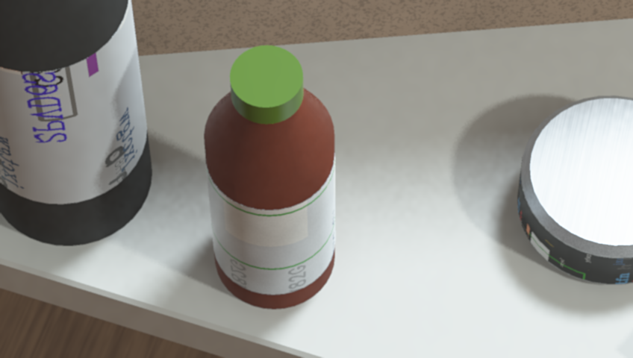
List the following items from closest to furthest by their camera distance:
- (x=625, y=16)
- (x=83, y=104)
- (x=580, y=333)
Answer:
(x=83, y=104), (x=580, y=333), (x=625, y=16)

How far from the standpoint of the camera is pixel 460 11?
1.211 metres

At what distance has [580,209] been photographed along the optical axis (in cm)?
113.6

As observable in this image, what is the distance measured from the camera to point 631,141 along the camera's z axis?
1153mm

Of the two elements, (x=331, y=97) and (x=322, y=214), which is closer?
(x=322, y=214)

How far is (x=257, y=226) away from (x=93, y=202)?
93mm

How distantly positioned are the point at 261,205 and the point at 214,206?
0.036m

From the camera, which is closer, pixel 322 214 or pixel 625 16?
pixel 322 214

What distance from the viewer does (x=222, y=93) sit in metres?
1.209

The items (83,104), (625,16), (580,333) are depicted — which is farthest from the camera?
(625,16)

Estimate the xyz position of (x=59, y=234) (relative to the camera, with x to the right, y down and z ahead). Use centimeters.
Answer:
(-11.8, 2.5, 115.9)

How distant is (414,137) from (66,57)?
222 mm

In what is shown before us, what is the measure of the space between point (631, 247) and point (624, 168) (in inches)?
1.57

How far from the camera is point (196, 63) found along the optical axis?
1218mm

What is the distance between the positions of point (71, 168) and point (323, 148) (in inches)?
4.73

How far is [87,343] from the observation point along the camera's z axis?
1847mm

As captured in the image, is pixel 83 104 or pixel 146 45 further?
pixel 146 45

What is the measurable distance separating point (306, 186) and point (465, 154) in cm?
14.8

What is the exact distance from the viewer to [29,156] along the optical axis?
110.0 centimetres

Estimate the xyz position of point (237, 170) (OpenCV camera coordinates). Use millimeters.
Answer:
(-33, -4, 1056)

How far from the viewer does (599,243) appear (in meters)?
1.127

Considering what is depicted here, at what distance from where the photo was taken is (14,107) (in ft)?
3.494

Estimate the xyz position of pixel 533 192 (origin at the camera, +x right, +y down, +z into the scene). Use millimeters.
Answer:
(98, 6, 1141)
